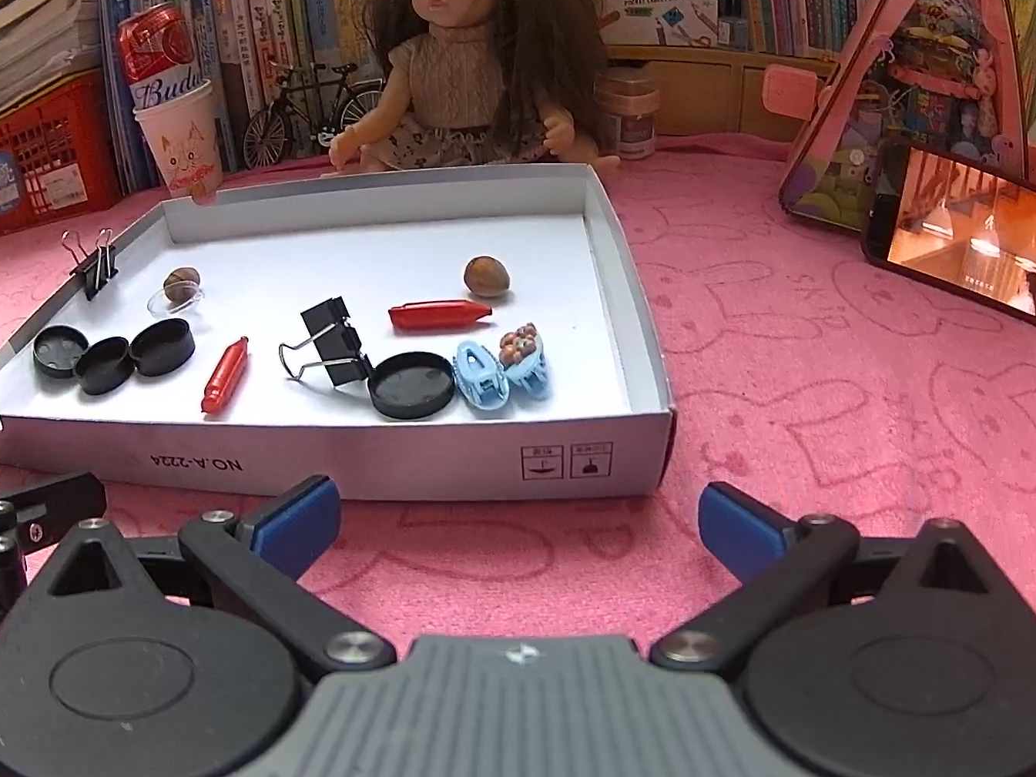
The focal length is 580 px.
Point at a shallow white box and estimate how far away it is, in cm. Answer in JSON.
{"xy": [407, 463], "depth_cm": 16.3}
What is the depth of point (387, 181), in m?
0.342
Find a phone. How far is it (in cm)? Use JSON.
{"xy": [981, 239], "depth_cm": 25.7}
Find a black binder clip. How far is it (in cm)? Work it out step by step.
Location: (336, 346)
Edges: (309, 308), (342, 385)
Size in pixels = sqrt((342 - 309)^2 + (385 - 308)^2) = 84 px
Actual size: about 3.3 cm
Distance from the camera = focal length * actual size / size in pixels = 580 * 3.3 / 84 = 22.8 cm
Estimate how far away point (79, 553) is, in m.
0.065
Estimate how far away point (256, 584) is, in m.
0.066
